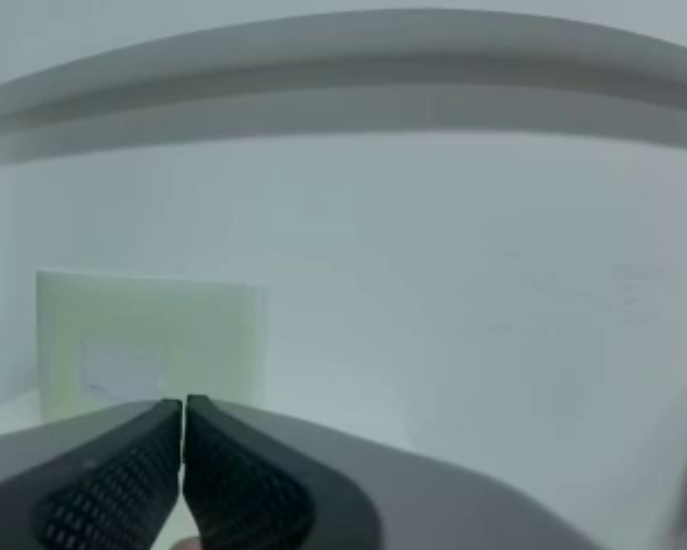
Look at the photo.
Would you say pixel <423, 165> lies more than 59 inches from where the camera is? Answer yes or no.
no

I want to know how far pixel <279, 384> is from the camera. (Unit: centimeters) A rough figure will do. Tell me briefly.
Pixel <279, 384> appears at a camera distance of 68 centimeters.

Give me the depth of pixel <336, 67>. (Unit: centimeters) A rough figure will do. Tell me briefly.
From the lens, pixel <336, 67> is about 65 centimeters away.

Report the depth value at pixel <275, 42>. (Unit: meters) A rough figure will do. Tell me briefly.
From the lens, pixel <275, 42> is about 0.55 meters away.

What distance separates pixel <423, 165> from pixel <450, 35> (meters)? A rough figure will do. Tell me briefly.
A string stretched from pixel <423, 165> to pixel <450, 35> would measure 0.25 meters.

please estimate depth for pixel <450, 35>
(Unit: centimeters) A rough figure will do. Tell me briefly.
Looking through the camera, pixel <450, 35> is about 58 centimeters away.

